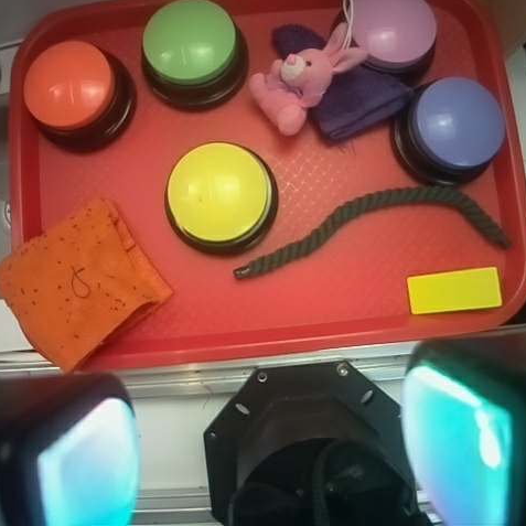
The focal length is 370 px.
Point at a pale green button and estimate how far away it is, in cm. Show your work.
Location: (190, 35)
Opposite edges: (143, 41), (235, 41)
Span in pixels = 235 − 143 = 92 px
Actual span ≈ 6.9 cm
Distance = focal length × actual span ÷ span in pixels = 370 × 6.9 ÷ 92 = 27.8 cm
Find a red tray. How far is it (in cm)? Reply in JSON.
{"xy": [342, 297], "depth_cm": 28.7}
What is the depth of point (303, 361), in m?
0.278
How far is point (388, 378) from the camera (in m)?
0.283
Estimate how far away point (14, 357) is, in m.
0.281
